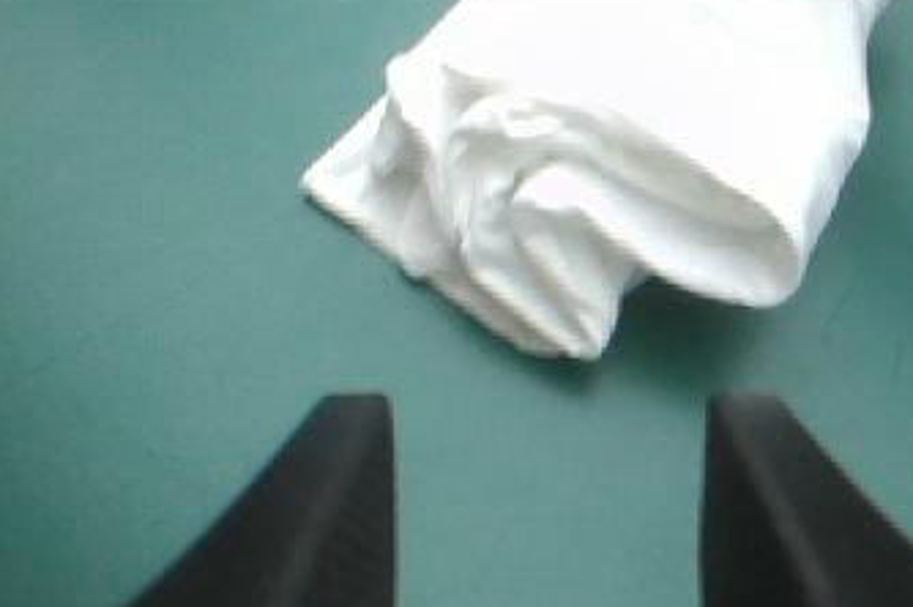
TCP advance needed to reach the T-shirt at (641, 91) - 31.1 cm
lateral correction for the T-shirt - Right
